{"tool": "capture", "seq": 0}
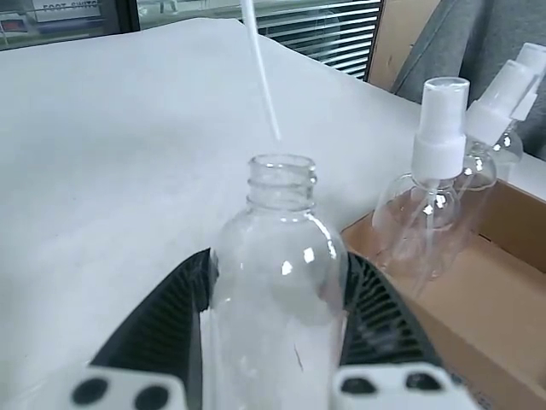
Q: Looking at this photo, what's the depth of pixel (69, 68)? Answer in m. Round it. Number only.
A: 0.49
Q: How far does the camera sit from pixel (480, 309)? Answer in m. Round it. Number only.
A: 0.25
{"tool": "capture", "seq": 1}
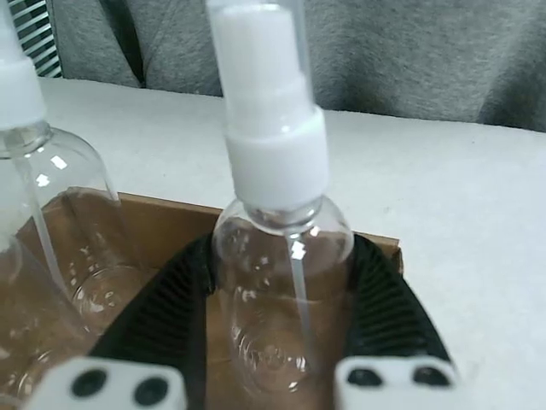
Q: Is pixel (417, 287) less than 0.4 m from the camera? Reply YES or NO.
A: YES
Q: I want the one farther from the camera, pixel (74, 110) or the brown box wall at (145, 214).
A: pixel (74, 110)
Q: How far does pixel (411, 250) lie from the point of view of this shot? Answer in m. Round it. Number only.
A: 0.20
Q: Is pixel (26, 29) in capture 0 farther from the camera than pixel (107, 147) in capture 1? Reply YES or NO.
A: YES
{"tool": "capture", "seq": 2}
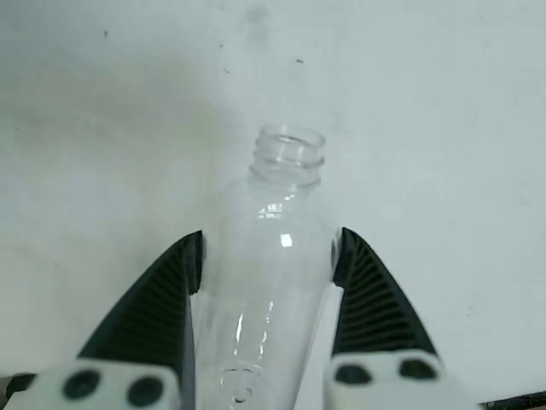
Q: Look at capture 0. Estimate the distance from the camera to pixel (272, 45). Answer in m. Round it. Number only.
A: 0.62
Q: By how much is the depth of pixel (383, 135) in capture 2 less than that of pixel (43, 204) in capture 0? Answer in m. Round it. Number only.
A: 0.12
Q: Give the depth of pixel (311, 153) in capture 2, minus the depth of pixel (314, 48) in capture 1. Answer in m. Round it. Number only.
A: -0.10
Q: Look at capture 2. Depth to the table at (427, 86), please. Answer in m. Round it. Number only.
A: 0.17
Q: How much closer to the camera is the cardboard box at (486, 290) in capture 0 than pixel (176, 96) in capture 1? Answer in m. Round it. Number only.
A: 0.05
